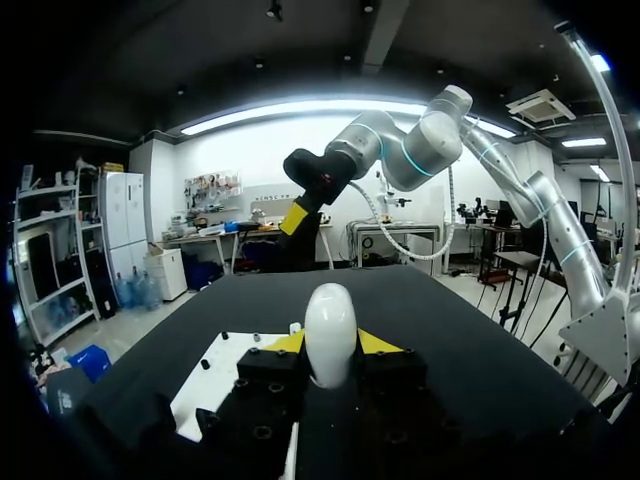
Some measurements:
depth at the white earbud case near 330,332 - 0.08 meters
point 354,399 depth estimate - 0.20 meters
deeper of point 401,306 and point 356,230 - point 356,230
